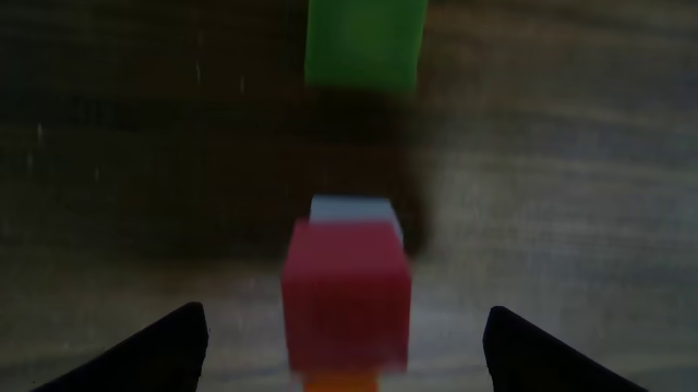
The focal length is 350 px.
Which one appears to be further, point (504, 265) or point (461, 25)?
point (504, 265)

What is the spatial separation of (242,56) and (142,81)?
0.106 feet

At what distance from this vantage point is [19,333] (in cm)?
13.6

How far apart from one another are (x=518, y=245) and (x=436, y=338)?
49 millimetres

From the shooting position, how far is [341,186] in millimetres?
120

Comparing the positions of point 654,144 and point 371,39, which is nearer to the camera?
point 371,39

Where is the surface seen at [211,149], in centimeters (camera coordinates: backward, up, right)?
(-11.5, 1.5, -4.3)

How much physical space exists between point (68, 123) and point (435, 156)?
4.69 inches

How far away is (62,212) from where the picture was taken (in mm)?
121

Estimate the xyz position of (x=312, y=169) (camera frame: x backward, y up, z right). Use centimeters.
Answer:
(-11.8, 0.9, -1.0)

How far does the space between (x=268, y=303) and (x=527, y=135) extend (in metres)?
0.109

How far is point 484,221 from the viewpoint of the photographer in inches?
4.94

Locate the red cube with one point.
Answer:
(348, 305)

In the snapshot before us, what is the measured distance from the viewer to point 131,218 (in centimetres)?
12.2

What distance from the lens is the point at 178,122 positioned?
11.2cm

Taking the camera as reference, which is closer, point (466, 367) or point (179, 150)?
point (179, 150)

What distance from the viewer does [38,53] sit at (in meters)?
0.105

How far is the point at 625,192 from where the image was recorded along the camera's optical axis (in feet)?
0.404
